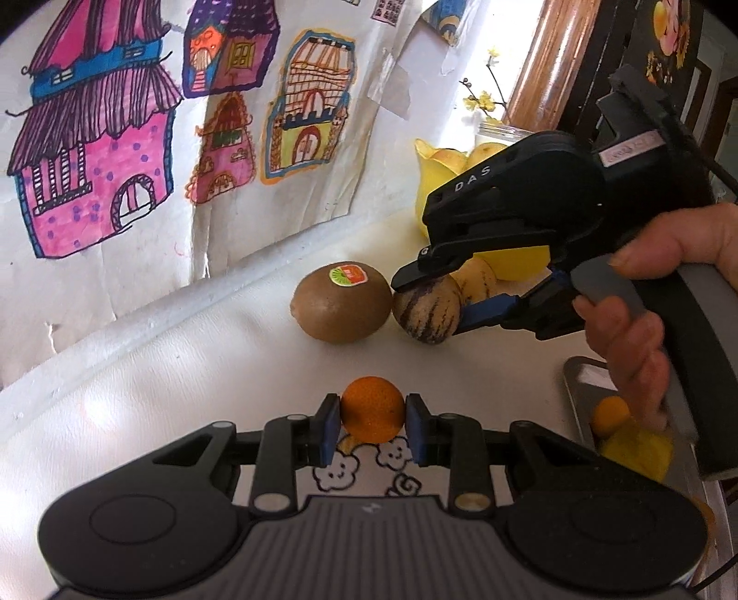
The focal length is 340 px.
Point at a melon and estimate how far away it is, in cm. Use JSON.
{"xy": [427, 311], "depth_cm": 20.9}
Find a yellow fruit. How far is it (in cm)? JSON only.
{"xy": [636, 450], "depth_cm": 15.8}
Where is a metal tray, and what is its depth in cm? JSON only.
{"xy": [585, 383], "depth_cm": 26.2}
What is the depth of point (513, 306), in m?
0.203
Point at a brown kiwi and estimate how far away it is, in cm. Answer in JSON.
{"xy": [341, 307], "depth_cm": 19.8}
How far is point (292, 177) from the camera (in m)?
0.210
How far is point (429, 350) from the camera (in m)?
0.244
